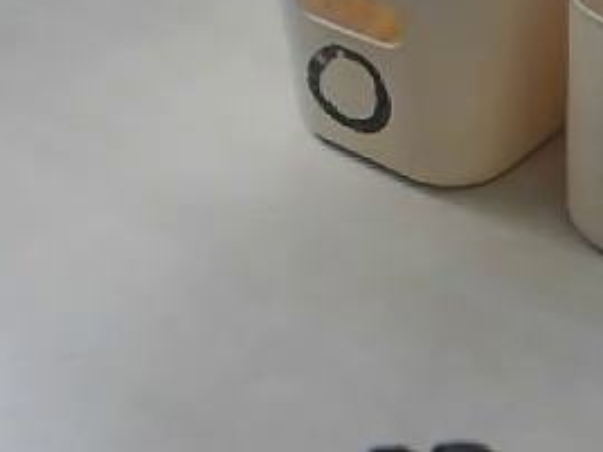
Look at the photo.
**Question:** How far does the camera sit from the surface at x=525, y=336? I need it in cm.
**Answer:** 55.0 centimeters.

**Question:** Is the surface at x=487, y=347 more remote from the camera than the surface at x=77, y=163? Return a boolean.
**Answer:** False

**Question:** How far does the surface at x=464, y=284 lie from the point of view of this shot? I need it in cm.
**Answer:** 58.6 centimeters.

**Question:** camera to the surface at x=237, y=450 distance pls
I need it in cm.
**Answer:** 50.9 centimeters.

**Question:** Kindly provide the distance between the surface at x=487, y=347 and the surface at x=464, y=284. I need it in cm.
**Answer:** 5.0 centimeters.

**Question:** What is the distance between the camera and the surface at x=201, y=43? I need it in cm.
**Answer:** 82.8 centimeters.

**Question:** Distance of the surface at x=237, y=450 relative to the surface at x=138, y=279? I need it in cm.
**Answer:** 14.1 centimeters.

